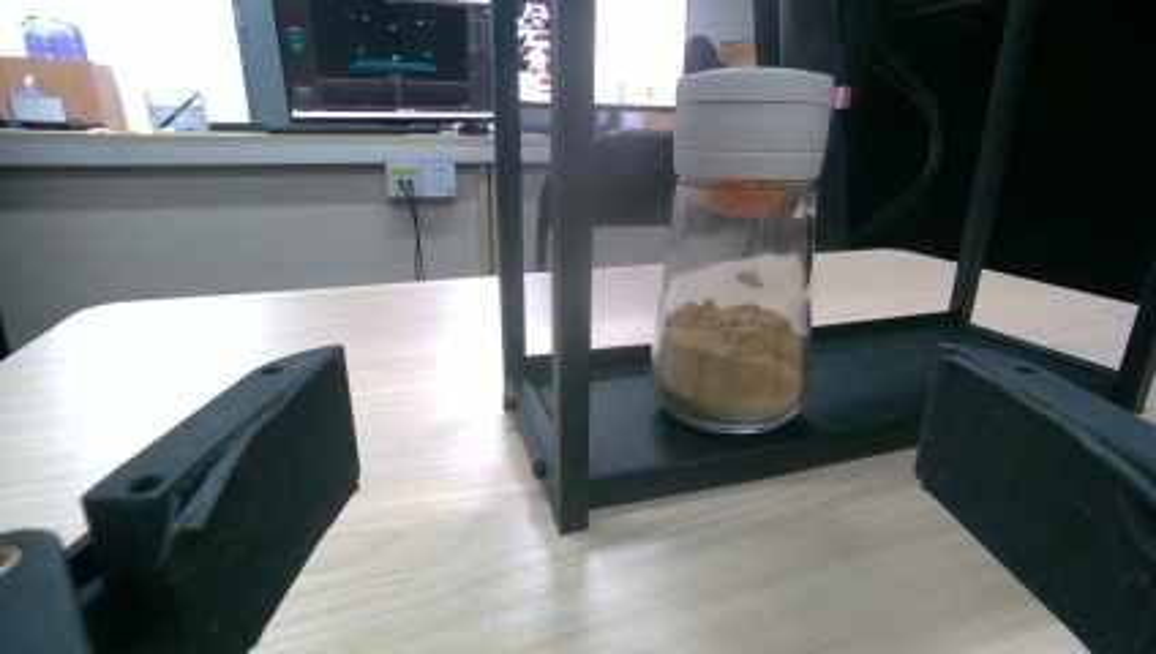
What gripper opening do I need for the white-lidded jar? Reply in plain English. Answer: Approximately 0.067 m.
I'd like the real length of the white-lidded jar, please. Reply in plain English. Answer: That's around 0.161 m.
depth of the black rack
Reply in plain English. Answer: About 0.276 m.
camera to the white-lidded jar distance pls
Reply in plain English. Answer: 0.243 m.
